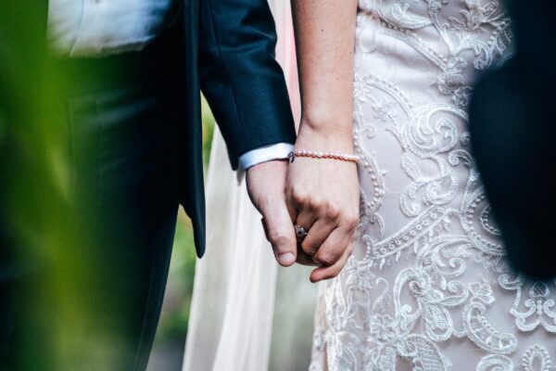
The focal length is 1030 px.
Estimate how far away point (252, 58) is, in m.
1.003
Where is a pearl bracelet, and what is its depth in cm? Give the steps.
Location: (322, 156)
Endpoints: (287, 155), (358, 158)
Apparent size = √((358 − 287)² + (158 − 155)²) = 71 px
Actual size ≈ 6.6 cm
Distance from the camera = focal length × actual size / apparent size = 1030 × 6.6 / 71 = 95.7 cm
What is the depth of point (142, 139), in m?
1.047
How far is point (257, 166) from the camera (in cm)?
98.8
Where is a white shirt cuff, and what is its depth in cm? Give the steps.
Location: (264, 155)
Endpoints: (239, 162), (293, 146)
Apparent size = √((293 − 239)² + (162 − 146)²) = 56 px
Actual size ≈ 5.4 cm
Distance from the camera = focal length × actual size / apparent size = 1030 × 5.4 / 56 = 99.3 cm
